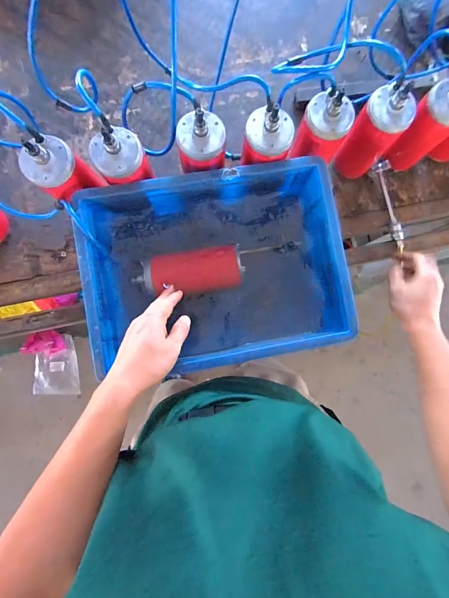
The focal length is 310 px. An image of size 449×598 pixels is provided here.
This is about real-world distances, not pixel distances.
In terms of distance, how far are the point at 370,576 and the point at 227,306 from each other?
395 millimetres

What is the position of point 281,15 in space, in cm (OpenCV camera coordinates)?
(11.9, -58.4, 62.6)

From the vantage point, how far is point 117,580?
0.214 metres

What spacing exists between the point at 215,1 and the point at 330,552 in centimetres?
91.2

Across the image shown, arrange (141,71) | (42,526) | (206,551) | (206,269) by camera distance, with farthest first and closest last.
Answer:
(141,71), (206,269), (42,526), (206,551)

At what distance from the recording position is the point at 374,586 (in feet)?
0.589

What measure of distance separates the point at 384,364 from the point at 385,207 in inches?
33.85

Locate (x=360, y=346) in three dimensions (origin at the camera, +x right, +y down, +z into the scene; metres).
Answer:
(0.581, 0.201, 1.302)

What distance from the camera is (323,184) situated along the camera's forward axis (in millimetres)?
480

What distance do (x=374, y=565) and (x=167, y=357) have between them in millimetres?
288

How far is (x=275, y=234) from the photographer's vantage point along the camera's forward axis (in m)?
0.540

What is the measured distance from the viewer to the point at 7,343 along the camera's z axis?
1.290m

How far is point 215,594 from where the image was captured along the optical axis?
0.186 metres

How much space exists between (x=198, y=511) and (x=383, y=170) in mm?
661

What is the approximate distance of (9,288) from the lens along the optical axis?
1.988 ft

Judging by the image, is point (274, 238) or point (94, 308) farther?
point (274, 238)

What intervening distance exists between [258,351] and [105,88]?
0.602 m

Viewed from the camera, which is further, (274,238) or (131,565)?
(274,238)

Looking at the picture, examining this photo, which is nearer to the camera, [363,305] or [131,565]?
[131,565]

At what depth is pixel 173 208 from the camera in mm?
527

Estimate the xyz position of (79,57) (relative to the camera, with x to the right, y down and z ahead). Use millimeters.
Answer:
(-291, -491, 636)

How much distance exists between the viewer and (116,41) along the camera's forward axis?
65.0cm

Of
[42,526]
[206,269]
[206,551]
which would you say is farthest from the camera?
[206,269]
